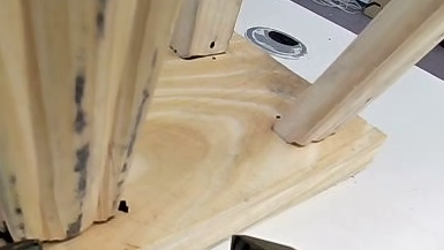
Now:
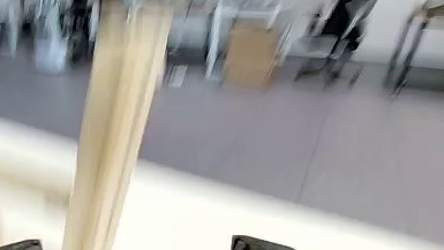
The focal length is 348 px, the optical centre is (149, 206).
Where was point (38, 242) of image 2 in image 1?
moved
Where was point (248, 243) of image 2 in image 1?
on the gripper
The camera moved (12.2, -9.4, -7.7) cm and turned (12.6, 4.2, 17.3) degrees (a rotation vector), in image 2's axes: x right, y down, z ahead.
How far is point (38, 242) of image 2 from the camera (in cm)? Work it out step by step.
Match in image 1: it moved, so can't triangulate
Depth: about 10.3 cm
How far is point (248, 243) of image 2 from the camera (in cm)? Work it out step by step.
Match in image 1: it moves with the camera, so can't triangulate
Depth: about 9.3 cm
